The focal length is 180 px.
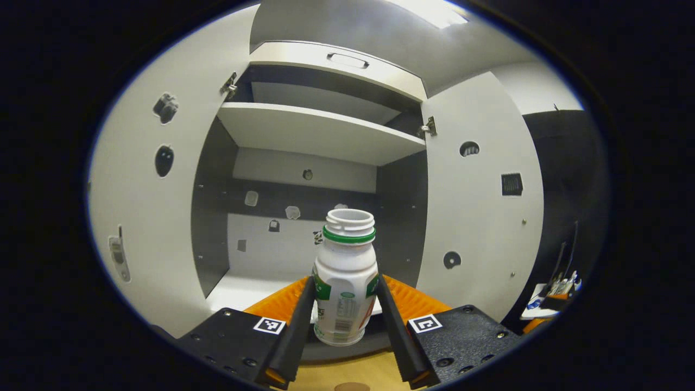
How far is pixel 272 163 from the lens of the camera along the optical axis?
49.5cm

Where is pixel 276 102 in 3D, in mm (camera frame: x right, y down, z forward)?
(-221, -343, 439)

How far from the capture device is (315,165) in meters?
0.55

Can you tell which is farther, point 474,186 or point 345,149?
point 345,149

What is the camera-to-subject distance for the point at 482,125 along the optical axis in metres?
0.23

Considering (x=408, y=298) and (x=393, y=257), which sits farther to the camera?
(x=393, y=257)

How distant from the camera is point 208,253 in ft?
0.92

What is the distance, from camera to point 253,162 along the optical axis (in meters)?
0.47

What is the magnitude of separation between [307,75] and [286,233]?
0.51m

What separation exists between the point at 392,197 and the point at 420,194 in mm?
124

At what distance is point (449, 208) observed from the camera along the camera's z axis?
311 mm

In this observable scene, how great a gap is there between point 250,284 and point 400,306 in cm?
45.4

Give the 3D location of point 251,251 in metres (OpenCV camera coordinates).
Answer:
(-0.298, 0.191, 0.465)

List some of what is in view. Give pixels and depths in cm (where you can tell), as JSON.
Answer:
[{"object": "white bottle", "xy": [346, 271], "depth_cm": 10.5}, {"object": "handle", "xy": [347, 60]}]

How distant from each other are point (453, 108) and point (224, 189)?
619 millimetres

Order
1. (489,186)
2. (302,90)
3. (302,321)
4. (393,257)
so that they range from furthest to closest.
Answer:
(393,257), (302,90), (489,186), (302,321)

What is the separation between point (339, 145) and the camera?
1.458 ft

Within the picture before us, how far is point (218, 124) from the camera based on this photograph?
256mm
